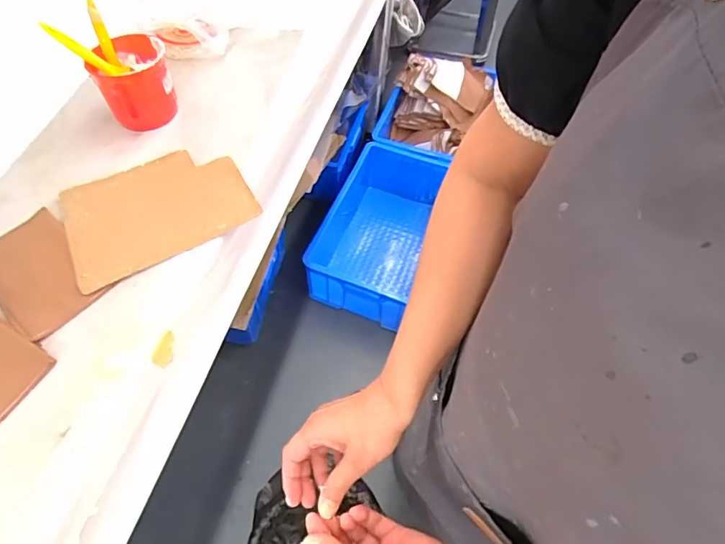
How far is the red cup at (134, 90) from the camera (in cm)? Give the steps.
Endpoints: (113, 38), (165, 125)
True size ≈ 16.2 cm
Size in the image = √((165 − 113)² + (125 − 38)²) = 101 px
Focal length ≈ 470 px
Depth = focal length × true size / size in the image = 470 × 16.2 / 101 = 75.4 cm
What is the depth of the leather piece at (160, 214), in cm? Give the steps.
Endpoints: (68, 249), (241, 173)
True size ≈ 26.5 cm
Size in the image = √((241 − 68)² + (249 − 173)²) = 189 px
Depth = focal length × true size / size in the image = 470 × 26.5 / 189 = 65.9 cm
